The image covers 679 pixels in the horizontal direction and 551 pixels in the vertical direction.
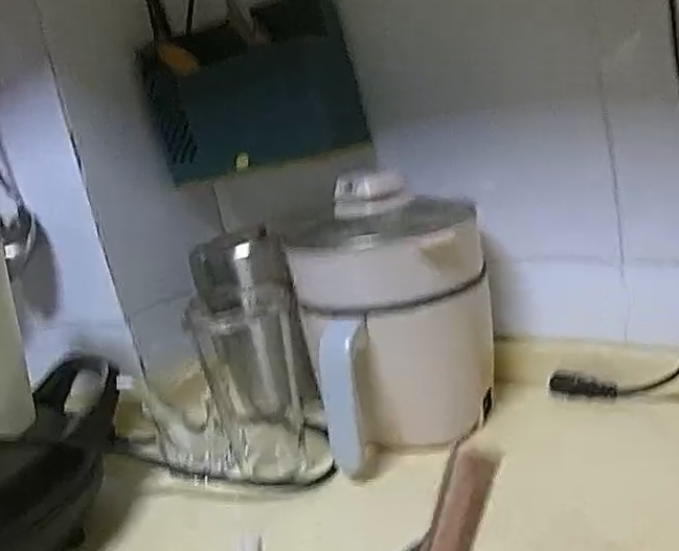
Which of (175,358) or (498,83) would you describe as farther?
(175,358)

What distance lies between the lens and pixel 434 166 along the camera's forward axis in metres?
0.610

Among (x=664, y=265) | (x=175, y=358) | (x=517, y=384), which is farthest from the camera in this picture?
(x=175, y=358)

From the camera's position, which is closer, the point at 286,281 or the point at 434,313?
the point at 434,313

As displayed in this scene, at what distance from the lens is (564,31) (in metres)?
0.507

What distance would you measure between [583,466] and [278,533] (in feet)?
0.785

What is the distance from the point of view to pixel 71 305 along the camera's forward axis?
683mm

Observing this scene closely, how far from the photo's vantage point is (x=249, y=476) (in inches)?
20.18

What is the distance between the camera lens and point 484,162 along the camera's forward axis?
22.98 inches

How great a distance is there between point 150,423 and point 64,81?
1.170 ft

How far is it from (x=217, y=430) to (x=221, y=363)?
0.058m

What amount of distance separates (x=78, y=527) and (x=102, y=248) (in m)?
0.288

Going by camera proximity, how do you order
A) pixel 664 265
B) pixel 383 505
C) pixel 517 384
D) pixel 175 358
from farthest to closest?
pixel 175 358, pixel 517 384, pixel 664 265, pixel 383 505

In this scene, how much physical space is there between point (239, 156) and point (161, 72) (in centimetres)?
12.8

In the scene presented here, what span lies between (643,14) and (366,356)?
0.374 m

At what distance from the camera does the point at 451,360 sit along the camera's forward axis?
50.5 cm

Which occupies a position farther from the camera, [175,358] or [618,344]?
[175,358]

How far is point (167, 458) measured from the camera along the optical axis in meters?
0.525

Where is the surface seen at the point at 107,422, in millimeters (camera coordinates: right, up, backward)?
(-190, -117, -495)

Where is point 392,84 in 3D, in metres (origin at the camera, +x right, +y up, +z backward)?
(0.054, 0.187, -0.605)

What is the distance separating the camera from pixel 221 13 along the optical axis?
66.5 cm

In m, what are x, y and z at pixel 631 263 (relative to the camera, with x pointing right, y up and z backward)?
(0.258, 0.023, -0.536)

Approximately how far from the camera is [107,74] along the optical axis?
2.071 feet
